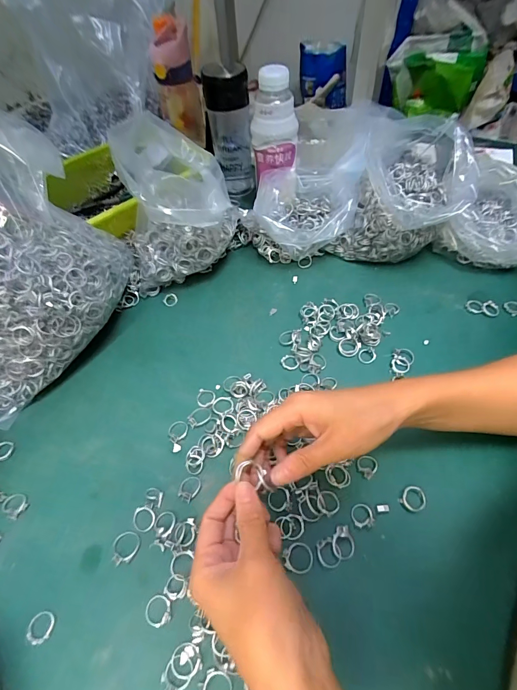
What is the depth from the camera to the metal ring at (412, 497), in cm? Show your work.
Edges: (412, 485), (412, 513)
True size parallel to the image plane ~ 2.5 cm
Size in the image = 513 - 485 = 28 px
Focal length ~ 360 px
Distance = focal length * true size / size in the image = 360 * 2.5 / 28 = 32.1 cm
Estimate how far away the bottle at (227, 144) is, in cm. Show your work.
Edges: (223, 65), (235, 204)
True size parallel to the image plane ~ 23.2 cm
Size in the image = sqrt((235 - 223)**2 + (204 - 65)**2) = 140 px
Distance = focal length * true size / size in the image = 360 * 23.2 / 140 = 59.7 cm
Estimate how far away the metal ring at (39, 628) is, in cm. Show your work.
Edges: (48, 610), (32, 645)
True size parallel to the image plane ~ 3.0 cm
Size in the image = sqrt((48 - 32)**2 + (645 - 610)**2) = 38 px
Distance = focal length * true size / size in the image = 360 * 3.0 / 38 = 28.4 cm
